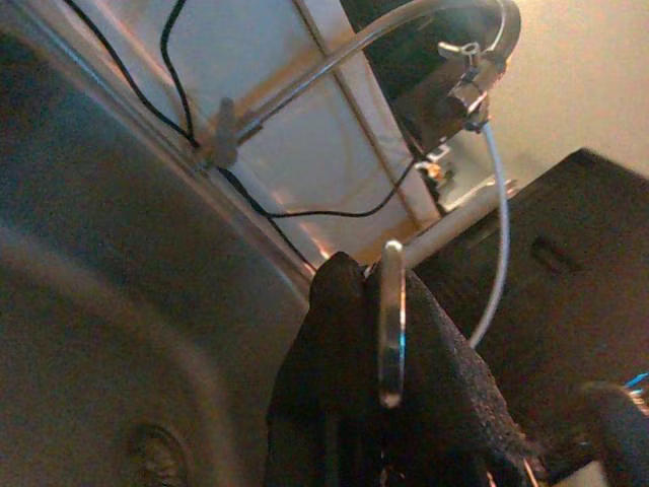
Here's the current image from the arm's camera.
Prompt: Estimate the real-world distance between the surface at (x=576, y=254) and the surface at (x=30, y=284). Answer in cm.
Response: 60.0

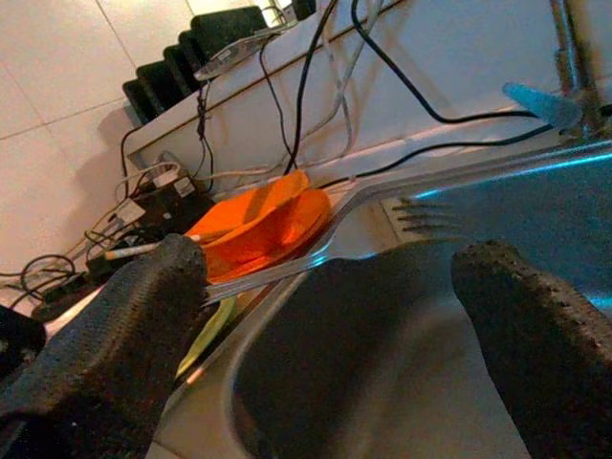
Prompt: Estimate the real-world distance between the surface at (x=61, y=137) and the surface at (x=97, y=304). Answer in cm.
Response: 93.7

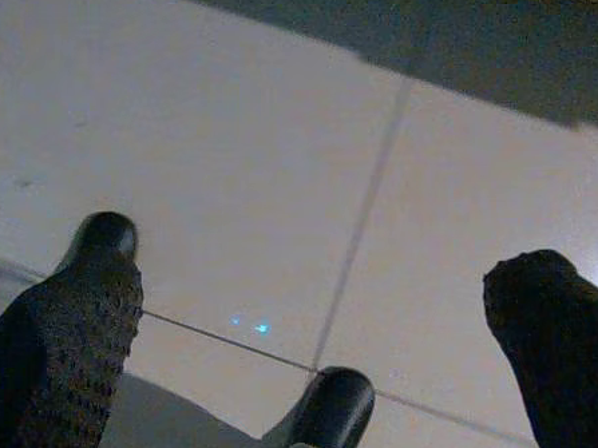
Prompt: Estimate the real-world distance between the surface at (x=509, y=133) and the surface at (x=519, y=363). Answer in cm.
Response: 60.4

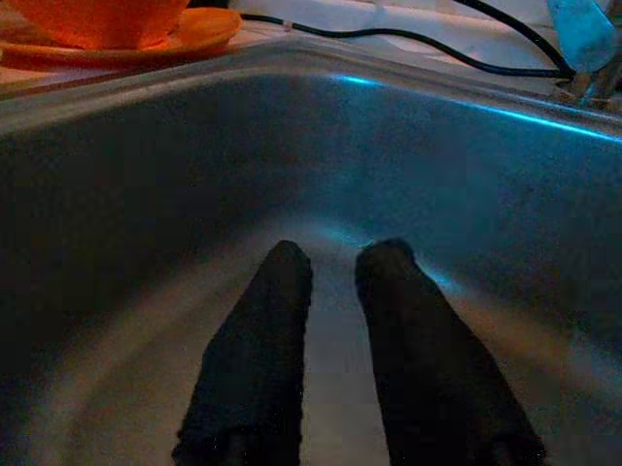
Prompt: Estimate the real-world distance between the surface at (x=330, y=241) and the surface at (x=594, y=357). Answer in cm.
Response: 22.2

